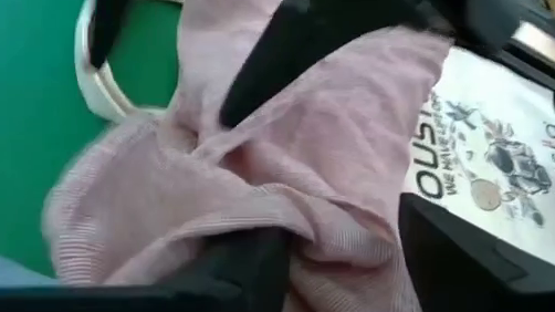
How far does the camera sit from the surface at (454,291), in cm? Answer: The camera is 7.2 cm from the surface at (454,291).
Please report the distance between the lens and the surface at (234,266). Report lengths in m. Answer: Close to 0.066 m.
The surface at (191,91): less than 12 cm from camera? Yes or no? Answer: No
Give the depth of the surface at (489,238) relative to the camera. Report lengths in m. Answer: It's 0.075 m away.
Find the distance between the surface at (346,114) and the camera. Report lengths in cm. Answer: Somewhere near 23.7 cm.
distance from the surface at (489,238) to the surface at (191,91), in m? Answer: About 0.191 m, straight-line.
